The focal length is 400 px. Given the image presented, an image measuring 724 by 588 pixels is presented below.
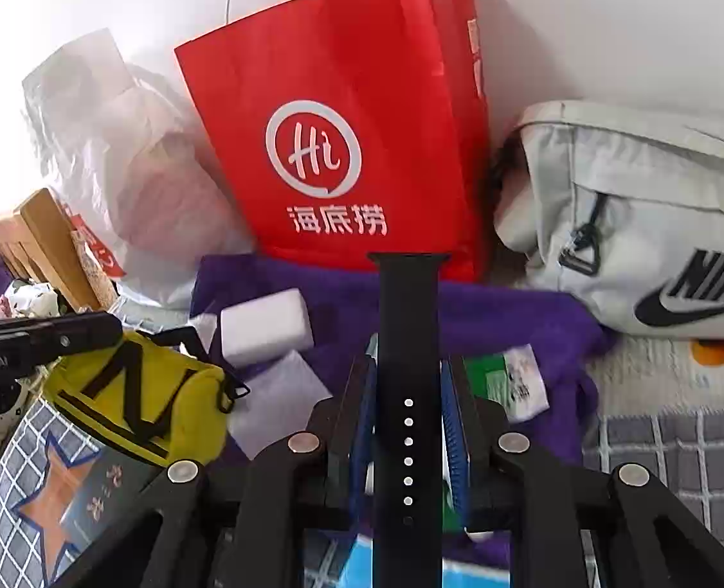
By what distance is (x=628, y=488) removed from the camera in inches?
2.22

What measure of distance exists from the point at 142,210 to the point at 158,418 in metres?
0.24

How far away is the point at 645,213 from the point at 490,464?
231 millimetres

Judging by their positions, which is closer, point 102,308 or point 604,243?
point 604,243

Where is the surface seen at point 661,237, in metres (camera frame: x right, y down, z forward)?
(0.202, -0.036, 0.211)

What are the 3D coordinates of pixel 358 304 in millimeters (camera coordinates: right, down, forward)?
(-3, 9, 359)

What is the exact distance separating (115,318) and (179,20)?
1.261 feet

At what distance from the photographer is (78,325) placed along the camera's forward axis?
17.2 cm

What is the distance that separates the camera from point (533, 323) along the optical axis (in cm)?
28.6

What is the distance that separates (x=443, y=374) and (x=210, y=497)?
73 millimetres

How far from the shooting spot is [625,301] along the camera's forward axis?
0.816ft

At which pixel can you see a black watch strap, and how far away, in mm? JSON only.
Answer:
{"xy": [407, 446], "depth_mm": 108}

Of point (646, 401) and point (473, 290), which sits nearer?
point (646, 401)

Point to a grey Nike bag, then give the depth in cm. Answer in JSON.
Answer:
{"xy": [690, 228], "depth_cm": 19.7}

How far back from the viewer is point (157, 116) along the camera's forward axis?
0.35 metres

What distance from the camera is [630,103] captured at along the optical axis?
0.878 feet

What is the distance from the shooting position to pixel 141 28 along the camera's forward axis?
0.38 m

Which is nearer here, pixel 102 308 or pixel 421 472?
pixel 421 472

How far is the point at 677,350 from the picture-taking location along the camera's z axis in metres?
0.25
